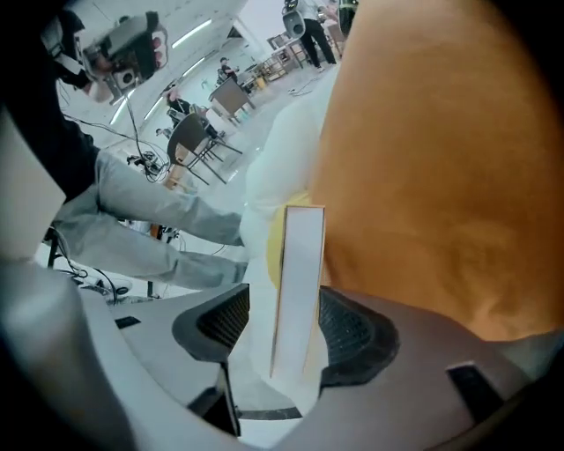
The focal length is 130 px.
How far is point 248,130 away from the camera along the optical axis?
63.04 inches

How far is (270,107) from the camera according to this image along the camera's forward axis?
165.6cm

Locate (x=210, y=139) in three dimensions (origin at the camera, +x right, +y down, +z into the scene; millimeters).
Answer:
(-689, -791, 1049)

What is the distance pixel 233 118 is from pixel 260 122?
3.108 ft

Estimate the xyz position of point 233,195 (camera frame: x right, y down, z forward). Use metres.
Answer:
(-0.443, -0.241, 1.126)

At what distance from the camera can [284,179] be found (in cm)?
40.1

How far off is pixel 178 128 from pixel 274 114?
1.17 meters

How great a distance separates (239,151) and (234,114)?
1347mm

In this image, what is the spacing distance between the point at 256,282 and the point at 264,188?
30.9cm

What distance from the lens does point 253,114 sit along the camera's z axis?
6.061 ft

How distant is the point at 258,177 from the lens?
0.44 meters

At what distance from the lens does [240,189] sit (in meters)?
1.11

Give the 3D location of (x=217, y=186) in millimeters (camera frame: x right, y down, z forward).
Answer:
(-731, -410, 1365)

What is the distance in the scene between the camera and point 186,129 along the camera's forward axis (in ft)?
2.73

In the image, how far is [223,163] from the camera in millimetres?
1540

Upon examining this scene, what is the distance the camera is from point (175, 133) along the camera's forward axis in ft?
2.57

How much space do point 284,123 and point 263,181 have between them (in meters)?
0.20
